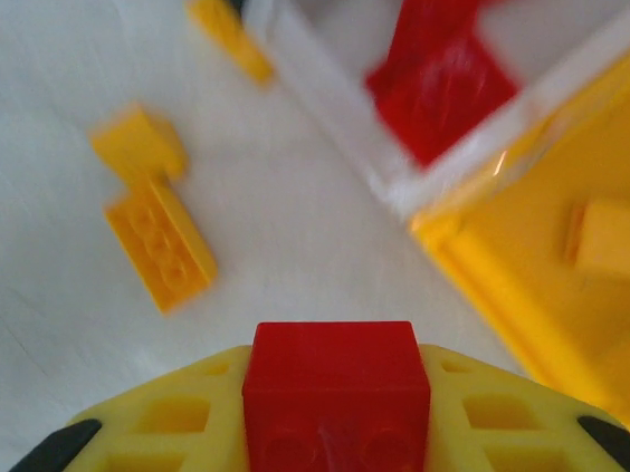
<question>Roughly how long would you say the yellow lego at [161, 240] is?</question>
<answer>6.2 centimeters</answer>
<question>The yellow lego at [161, 240] width?</question>
<answer>3.6 centimeters</answer>
